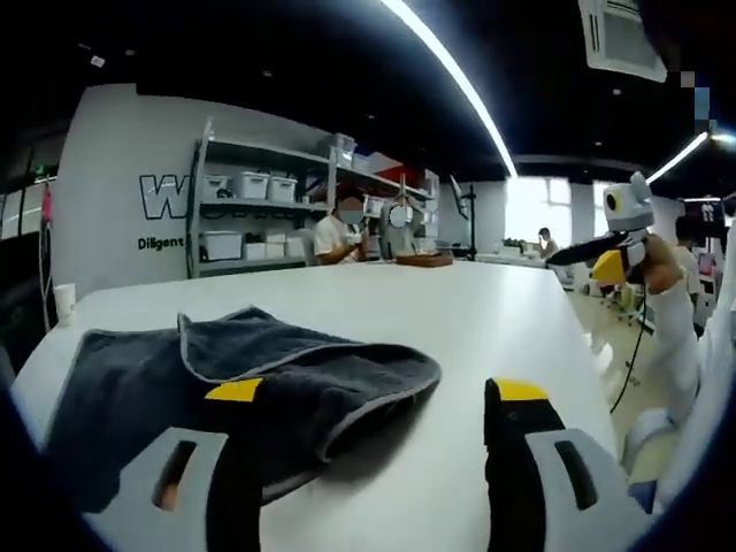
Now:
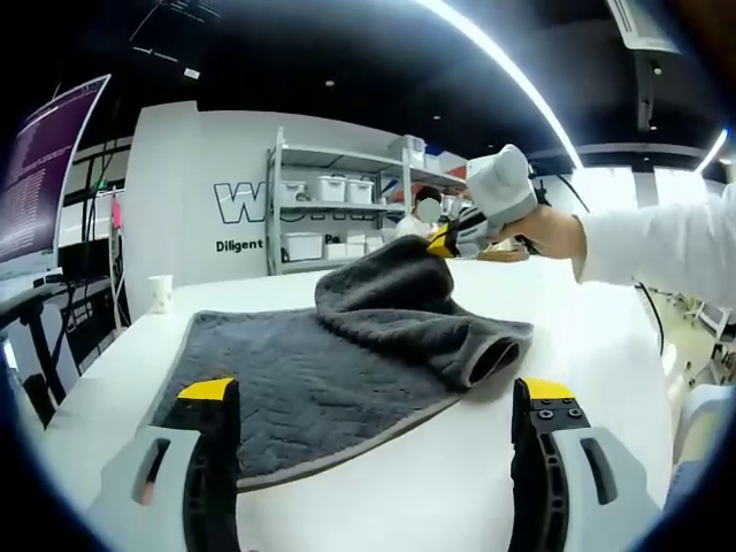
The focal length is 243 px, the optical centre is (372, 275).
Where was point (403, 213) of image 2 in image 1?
[325, 212]
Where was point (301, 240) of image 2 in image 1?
[221, 239]
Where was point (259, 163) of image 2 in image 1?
[186, 155]
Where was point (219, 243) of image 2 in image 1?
[141, 240]
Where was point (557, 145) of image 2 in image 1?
[492, 153]
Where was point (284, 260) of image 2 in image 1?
[203, 259]
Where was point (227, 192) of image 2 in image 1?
[151, 185]
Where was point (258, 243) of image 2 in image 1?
[178, 240]
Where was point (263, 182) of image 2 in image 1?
[188, 175]
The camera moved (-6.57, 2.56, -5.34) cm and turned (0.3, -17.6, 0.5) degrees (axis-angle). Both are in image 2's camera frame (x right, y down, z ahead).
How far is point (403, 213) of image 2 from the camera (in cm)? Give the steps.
Match in image 1: (325, 212)
Lens distortion: small
With the camera's turn undone = (325, 212) rotated by (-0.3, 17.6, -0.5) degrees = (400, 214)
Disparity in x = 400 - 403 = -3 px, too small to triangulate
Depth by eye ≈ 334.4 cm
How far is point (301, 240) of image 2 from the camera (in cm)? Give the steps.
Match in image 1: (221, 239)
Lens distortion: too large to triangulate
Depth by eye ≈ 240.1 cm
